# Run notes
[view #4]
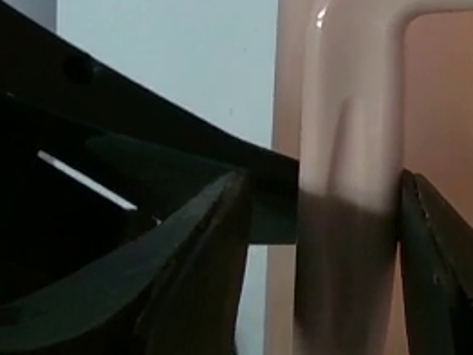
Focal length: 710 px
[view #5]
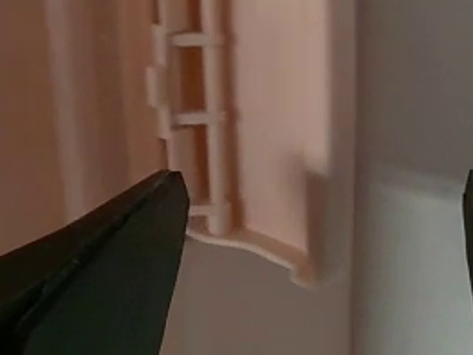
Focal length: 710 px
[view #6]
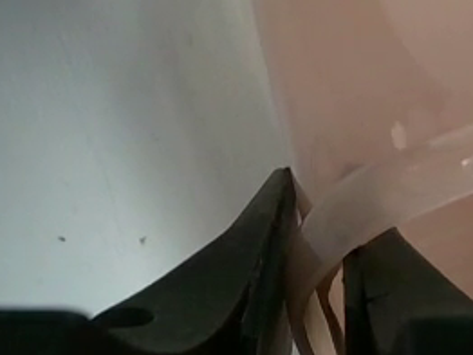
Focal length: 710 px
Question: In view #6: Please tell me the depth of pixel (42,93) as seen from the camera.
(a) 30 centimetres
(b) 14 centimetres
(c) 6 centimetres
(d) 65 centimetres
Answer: a

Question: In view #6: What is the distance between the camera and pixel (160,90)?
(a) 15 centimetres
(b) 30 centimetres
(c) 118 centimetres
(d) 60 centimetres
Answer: b

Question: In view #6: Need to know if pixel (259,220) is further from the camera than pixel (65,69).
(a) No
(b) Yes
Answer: a

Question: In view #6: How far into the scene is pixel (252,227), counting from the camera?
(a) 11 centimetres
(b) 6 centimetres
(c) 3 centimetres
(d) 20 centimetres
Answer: a

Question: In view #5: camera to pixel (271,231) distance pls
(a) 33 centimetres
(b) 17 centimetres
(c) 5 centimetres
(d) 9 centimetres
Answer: b

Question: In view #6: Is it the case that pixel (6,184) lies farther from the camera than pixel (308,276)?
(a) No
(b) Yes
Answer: b

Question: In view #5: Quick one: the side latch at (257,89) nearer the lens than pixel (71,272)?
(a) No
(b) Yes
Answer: a

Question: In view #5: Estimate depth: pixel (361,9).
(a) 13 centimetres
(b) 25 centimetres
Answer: b

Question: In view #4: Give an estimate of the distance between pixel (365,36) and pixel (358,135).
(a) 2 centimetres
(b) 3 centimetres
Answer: a

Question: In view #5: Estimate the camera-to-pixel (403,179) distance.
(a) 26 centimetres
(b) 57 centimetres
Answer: a

